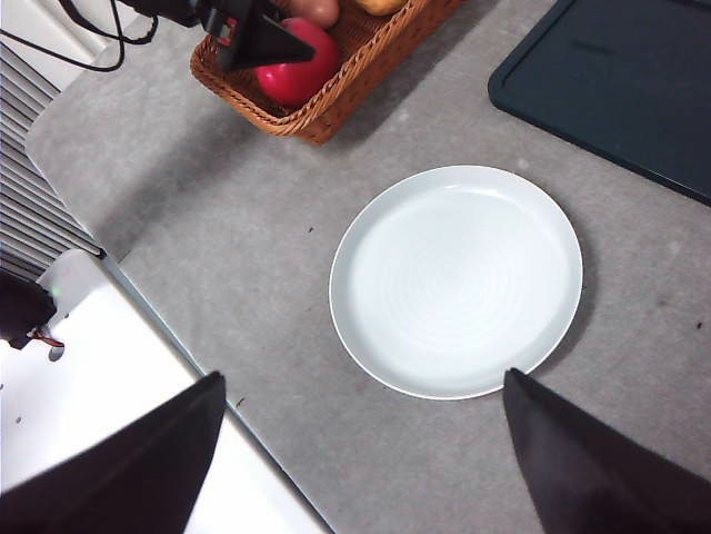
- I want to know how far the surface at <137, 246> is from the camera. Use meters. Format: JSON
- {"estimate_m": 0.521}
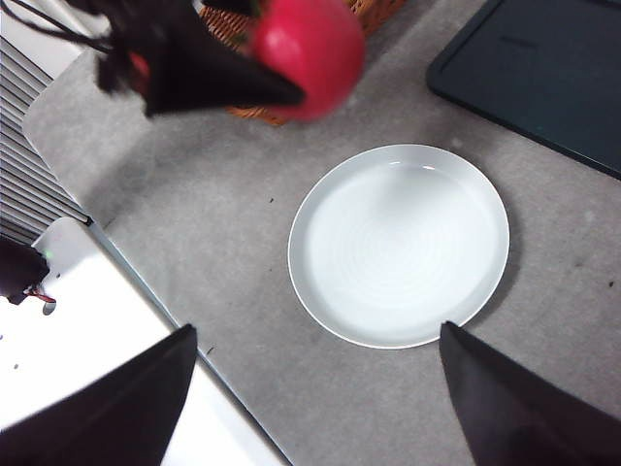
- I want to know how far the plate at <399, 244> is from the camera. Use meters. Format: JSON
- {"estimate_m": 0.379}
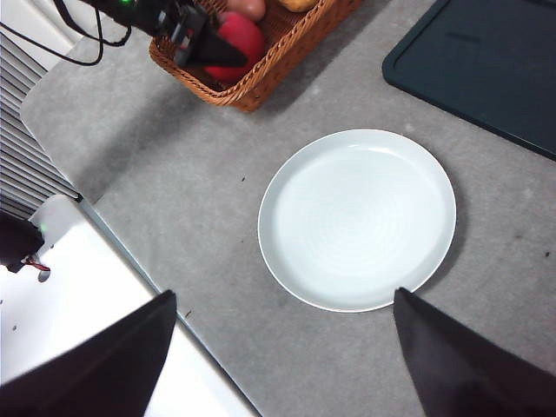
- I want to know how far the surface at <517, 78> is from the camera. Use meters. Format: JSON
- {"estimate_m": 0.379}
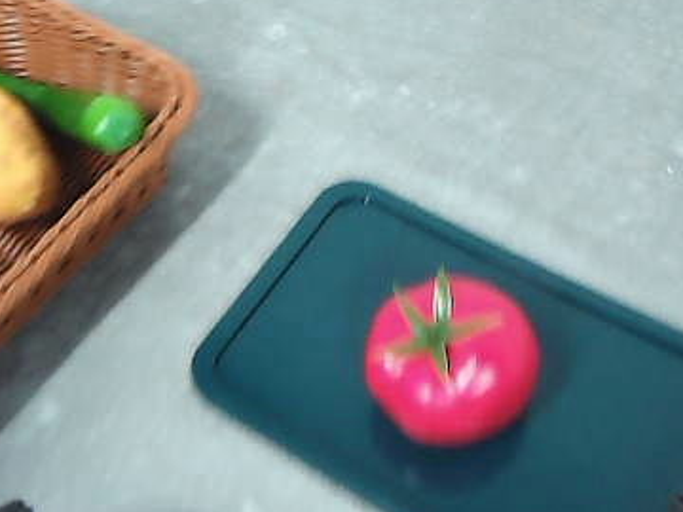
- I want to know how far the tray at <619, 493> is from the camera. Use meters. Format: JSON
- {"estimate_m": 0.401}
